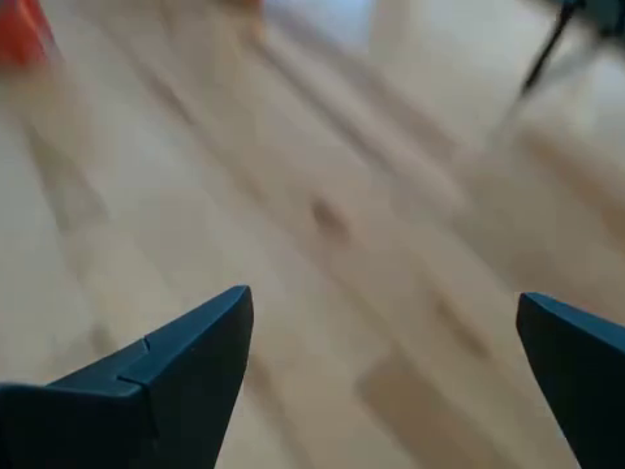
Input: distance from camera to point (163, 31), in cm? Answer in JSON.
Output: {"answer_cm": 42.0}
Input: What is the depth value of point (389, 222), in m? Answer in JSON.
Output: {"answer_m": 0.319}
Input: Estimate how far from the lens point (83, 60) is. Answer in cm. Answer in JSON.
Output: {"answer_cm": 38.6}
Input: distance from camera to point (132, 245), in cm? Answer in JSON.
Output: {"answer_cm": 29.2}
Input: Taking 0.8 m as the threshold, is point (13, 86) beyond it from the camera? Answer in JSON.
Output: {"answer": false}
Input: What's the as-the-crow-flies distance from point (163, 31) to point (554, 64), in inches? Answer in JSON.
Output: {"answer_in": 16.7}
